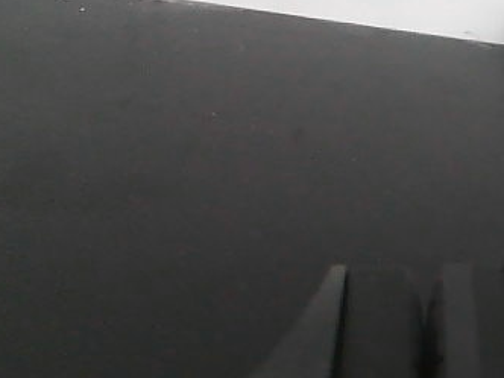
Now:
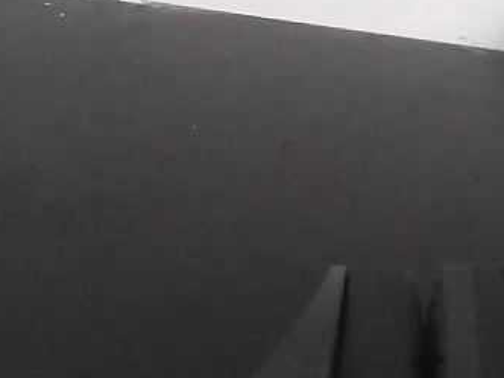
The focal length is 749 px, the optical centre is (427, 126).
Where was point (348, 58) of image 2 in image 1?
[357, 51]
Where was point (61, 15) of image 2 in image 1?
[81, 10]
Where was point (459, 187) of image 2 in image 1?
[465, 172]
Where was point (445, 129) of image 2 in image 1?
[451, 119]
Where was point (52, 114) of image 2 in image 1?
[78, 103]
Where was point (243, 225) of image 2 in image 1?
[263, 205]
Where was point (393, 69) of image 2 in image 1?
[401, 62]
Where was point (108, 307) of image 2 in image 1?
[141, 277]
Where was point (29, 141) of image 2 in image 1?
[58, 128]
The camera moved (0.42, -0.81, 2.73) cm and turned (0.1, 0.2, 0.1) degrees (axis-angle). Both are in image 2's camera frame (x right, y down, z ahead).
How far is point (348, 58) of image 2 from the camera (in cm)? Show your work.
Same point in image 1: (357, 51)
Lens distortion: small
With the camera's turn undone = (357, 51) rotated by (-0.1, -0.2, -0.1) degrees = (354, 52)
Parallax in x = 354 - 348 = 6 px, too small to triangulate
Depth: about 74.4 cm
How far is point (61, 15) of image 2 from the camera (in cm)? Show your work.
Same point in image 1: (81, 10)
Lens distortion: small
With the camera's turn undone = (81, 10) rotated by (-0.1, -0.2, -0.1) degrees = (78, 12)
Parallax in x = 78 - 61 = 17 px
Pixels from centre = 78 - 427 = -349 px
Depth = (focal length * move right - pixels from centre * move ahead) / parallax = (749 * 0.42 - (-349) * 2.73) / 17 = (314.58 - (-952.77)) / 17 = 1267.35 / 17 = 74.5 cm
